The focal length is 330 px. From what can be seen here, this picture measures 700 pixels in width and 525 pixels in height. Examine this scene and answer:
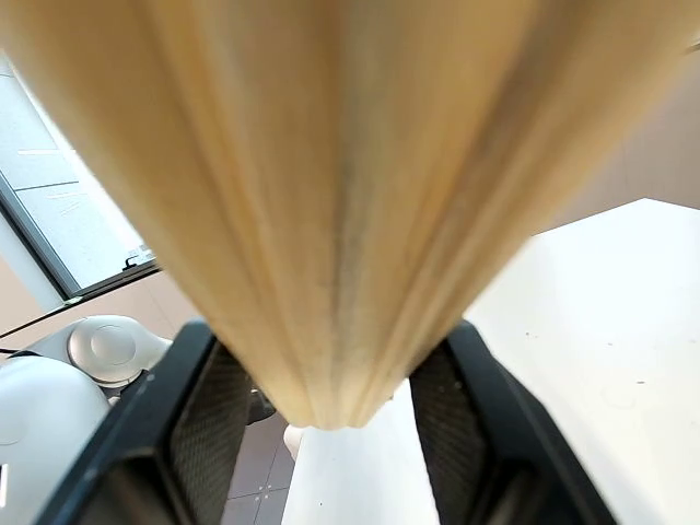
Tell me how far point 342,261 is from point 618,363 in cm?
47.3

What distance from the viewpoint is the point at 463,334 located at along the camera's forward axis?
0.242 feet

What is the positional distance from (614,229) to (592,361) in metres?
0.388

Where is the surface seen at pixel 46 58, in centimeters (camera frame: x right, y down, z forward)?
(-4.1, -3.1, 4.5)

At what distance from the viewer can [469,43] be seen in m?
0.043

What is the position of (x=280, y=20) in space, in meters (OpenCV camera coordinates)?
(-0.009, -0.035, 0.044)

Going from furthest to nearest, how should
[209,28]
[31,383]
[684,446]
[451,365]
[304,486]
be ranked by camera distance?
[304,486], [684,446], [31,383], [451,365], [209,28]

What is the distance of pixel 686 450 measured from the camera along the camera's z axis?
0.286m

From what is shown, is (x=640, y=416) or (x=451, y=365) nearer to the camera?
(x=451, y=365)

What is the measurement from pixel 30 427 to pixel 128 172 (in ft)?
0.838

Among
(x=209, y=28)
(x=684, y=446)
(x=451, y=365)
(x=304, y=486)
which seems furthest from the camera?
(x=304, y=486)

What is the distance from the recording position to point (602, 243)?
623 mm

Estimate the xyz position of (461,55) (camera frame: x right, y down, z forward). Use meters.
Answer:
(0.015, -0.030, 0.044)

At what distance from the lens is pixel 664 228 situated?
582 mm

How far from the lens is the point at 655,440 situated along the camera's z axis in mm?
303

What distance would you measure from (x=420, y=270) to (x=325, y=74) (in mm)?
31

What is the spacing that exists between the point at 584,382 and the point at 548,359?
2.10 inches

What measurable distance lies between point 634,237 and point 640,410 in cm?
40.1

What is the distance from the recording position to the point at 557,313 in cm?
50.4

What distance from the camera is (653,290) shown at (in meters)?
0.466

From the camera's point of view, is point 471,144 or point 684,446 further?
point 684,446

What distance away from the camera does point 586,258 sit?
0.600 meters
